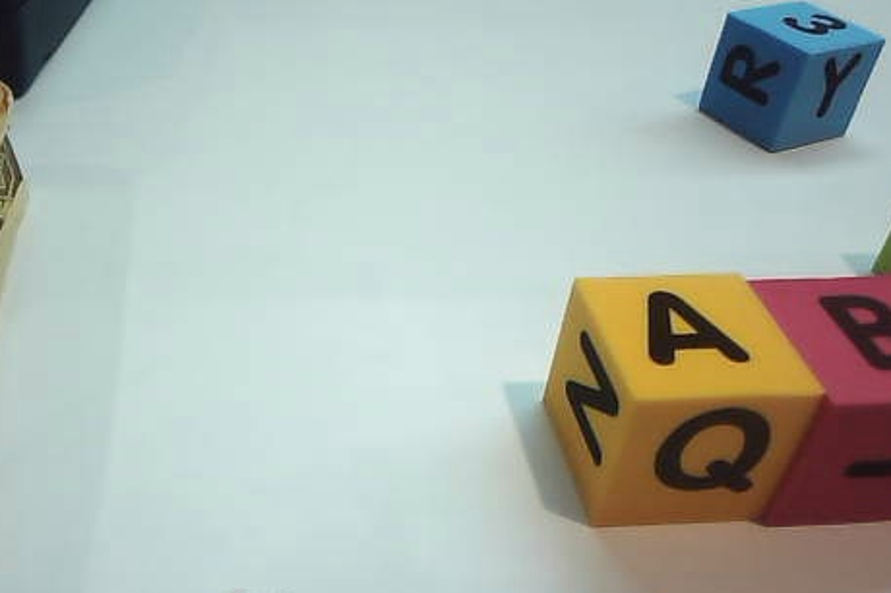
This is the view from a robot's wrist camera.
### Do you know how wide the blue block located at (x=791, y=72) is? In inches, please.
2.8

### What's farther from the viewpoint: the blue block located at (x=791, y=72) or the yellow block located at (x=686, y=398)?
blue block

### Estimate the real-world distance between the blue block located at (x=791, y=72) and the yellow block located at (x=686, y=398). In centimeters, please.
24.8

